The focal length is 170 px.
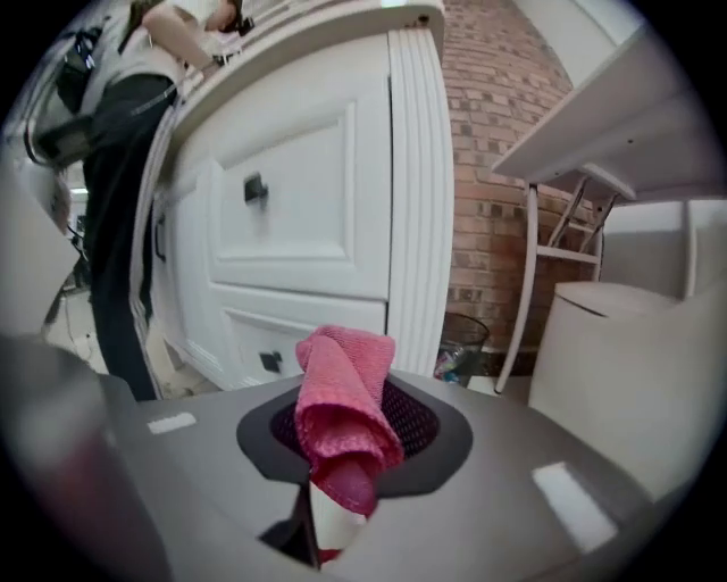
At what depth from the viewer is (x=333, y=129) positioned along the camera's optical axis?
13.5 cm

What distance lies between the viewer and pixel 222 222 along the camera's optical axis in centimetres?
20.8

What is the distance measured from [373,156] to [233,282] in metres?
0.249

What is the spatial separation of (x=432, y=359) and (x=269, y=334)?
0.696 ft

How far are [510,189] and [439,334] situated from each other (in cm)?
64.2

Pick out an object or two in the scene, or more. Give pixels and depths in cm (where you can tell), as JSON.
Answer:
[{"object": "fluted post", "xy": [417, 192], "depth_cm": 12.9}, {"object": "small bin", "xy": [464, 340]}, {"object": "pink cloth", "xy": [344, 415]}]

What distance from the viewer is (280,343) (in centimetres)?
21.9

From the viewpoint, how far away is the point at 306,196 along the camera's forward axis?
162 mm

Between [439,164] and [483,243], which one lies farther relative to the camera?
[483,243]

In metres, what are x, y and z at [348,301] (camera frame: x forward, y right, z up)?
(0.172, -0.015, -0.015)

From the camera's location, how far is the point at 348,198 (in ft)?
0.485

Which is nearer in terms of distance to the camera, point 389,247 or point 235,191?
point 389,247

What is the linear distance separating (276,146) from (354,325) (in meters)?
0.229

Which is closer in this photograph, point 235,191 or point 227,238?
point 235,191

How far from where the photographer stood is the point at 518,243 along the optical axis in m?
0.462

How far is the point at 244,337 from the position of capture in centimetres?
24.4

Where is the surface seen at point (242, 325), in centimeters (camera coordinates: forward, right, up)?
(23.8, -19.2, -6.2)

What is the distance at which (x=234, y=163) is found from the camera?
0.180m
